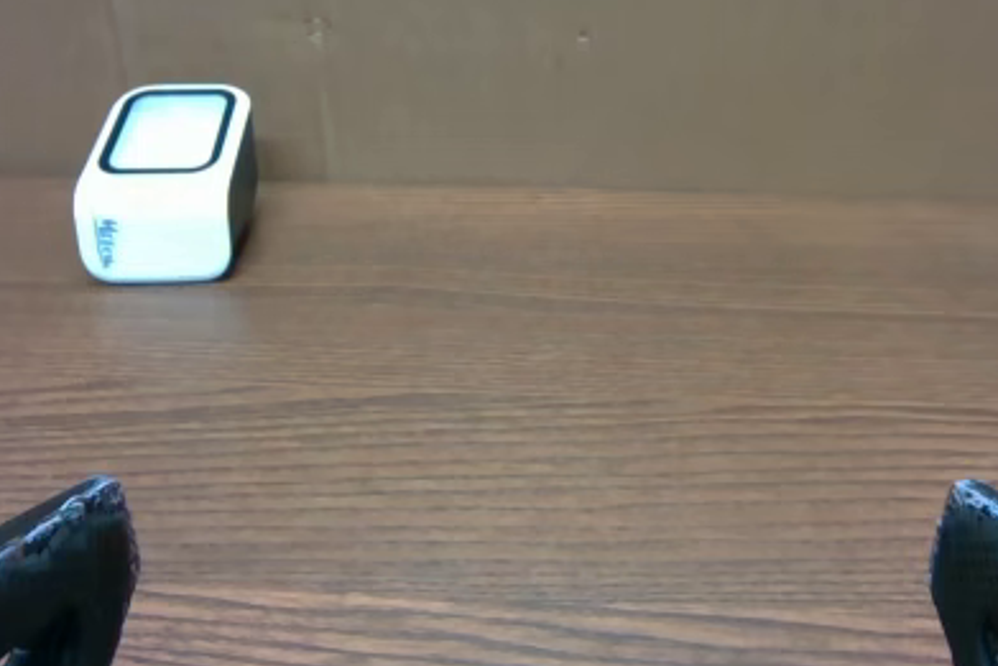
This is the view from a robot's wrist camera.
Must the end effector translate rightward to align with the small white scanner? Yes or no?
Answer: No.
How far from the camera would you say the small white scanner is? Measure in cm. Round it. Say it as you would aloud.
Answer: Forty-eight centimetres.
